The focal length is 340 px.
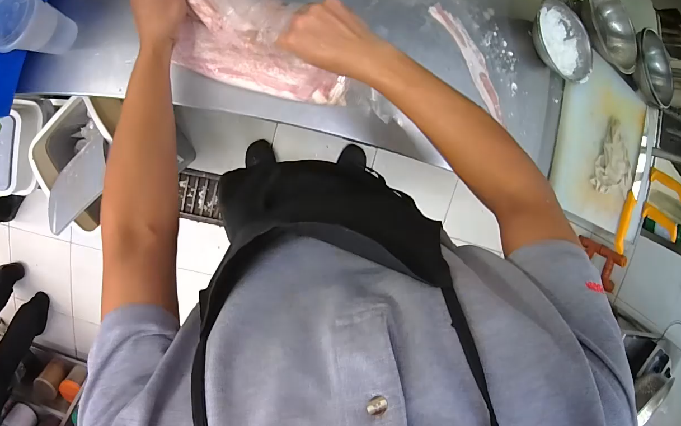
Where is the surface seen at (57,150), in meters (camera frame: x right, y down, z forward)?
(-0.720, -0.191, 0.659)

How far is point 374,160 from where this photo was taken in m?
1.371

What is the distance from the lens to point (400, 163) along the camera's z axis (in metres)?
1.391

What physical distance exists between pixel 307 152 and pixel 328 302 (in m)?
1.106

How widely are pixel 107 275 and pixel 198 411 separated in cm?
16.7

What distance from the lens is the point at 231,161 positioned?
125.9 cm

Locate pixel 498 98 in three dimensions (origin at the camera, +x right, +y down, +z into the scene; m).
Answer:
(0.266, -0.193, 0.507)

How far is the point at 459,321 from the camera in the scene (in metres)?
0.200

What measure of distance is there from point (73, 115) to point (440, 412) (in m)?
0.992

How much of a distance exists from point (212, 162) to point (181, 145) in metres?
0.145

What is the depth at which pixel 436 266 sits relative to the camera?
0.830 ft

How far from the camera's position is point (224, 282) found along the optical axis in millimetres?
251

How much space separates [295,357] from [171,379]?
88 millimetres

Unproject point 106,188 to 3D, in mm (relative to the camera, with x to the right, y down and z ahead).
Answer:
(-225, -30, 278)

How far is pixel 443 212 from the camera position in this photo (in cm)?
148.5

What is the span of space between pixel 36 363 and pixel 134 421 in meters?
1.642

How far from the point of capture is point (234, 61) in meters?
0.390

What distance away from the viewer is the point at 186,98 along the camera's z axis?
0.440 metres
